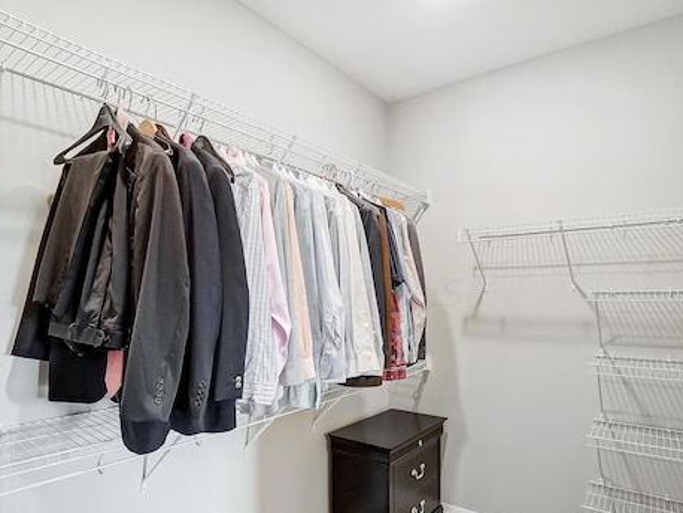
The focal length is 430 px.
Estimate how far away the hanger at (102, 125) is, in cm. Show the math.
Edges: (118, 106), (63, 165)
Real size ≈ 21.7 cm
Size in the image = sqrt((118 - 63)^2 + (165 - 106)^2) = 81 px
Distance = focal length * real size / size in the image = 430 * 21.7 / 81 = 115.2 cm
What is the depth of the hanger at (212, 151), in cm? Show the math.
Edges: (196, 137), (235, 175)
Real size ≈ 17.0 cm
Size in the image = sqrt((235 - 196)^2 + (175 - 137)^2) = 54 px
Distance = focal length * real size / size in the image = 430 * 17.0 / 54 = 135.4 cm
